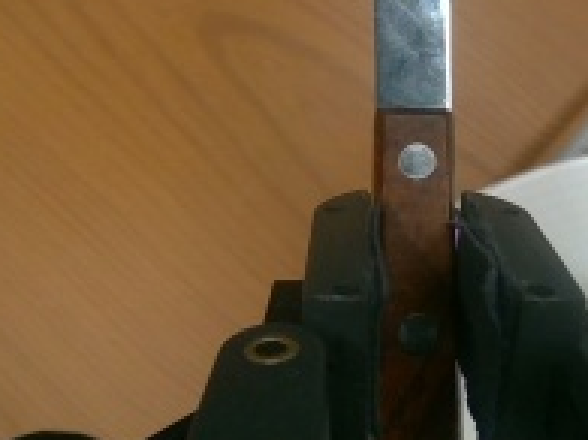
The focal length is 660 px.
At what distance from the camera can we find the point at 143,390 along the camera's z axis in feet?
0.619

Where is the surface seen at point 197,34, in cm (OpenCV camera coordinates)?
(-3.1, -6.2, 22.4)

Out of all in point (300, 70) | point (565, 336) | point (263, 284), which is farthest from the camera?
point (300, 70)

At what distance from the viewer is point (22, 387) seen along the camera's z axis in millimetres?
195

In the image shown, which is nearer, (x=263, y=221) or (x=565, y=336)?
(x=565, y=336)

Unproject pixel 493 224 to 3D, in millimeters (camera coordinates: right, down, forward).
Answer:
(28, 1, 90)

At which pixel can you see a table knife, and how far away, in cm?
(411,173), 9.4 cm

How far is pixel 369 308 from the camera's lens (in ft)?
0.251

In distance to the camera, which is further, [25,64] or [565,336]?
[25,64]

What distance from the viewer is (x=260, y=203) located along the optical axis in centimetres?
20.1

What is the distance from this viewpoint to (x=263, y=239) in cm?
19.7

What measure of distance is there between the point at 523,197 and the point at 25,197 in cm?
15.1

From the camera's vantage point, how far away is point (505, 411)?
0.075m

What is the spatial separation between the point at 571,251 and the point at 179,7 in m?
0.152

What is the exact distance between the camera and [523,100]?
19.7 cm

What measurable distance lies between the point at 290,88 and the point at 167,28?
0.049m

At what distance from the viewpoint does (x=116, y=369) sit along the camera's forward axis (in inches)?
7.56

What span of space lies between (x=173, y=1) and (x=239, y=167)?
0.221 ft
